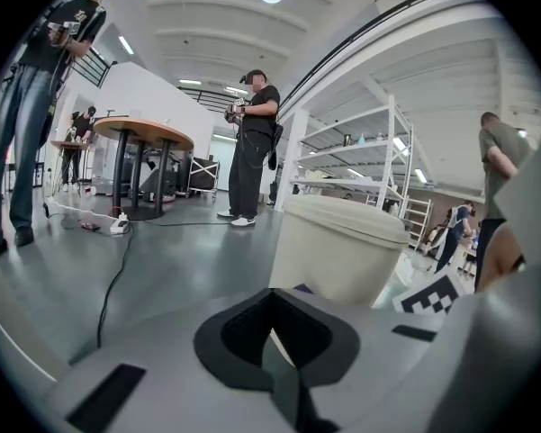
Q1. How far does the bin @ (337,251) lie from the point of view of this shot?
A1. 7.7 in

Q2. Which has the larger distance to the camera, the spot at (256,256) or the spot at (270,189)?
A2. the spot at (270,189)

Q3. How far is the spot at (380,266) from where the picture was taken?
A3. 6.2 in

